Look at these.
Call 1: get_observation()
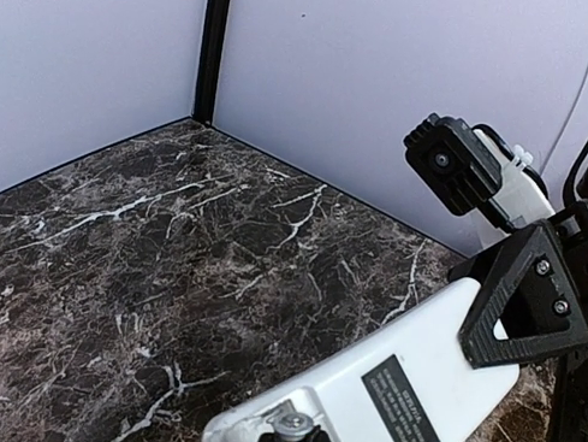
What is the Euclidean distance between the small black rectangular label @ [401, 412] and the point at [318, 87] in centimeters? 61.4 centimeters.
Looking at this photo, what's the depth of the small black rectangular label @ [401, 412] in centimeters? 12.0 centimeters.
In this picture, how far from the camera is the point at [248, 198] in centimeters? 56.4 centimeters.
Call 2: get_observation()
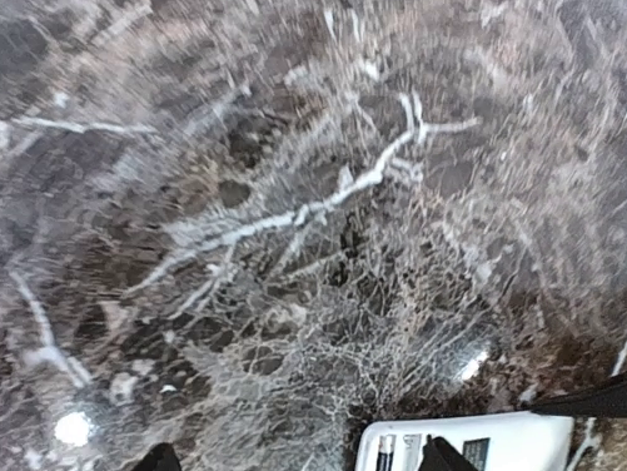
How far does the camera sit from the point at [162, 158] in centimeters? 21.1 centimeters.
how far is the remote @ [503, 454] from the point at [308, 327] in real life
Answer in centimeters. 12.6 centimeters.
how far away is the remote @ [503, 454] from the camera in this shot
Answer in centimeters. 19.3 centimeters.
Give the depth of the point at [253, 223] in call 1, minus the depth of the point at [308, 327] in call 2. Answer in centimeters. 31.5 centimeters.
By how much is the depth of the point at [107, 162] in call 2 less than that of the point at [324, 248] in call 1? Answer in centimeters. 30.7 centimeters.
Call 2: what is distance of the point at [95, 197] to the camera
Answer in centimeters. 20.0 centimeters.
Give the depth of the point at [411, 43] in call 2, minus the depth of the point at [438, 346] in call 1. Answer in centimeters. 12.1 centimeters.
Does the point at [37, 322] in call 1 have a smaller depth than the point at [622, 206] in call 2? No.
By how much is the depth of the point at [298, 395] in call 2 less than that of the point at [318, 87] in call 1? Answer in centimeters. 46.5 centimeters.
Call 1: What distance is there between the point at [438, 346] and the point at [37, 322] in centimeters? 35.5 centimeters.
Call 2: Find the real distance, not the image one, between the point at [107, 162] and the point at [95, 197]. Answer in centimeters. 2.0 centimeters.
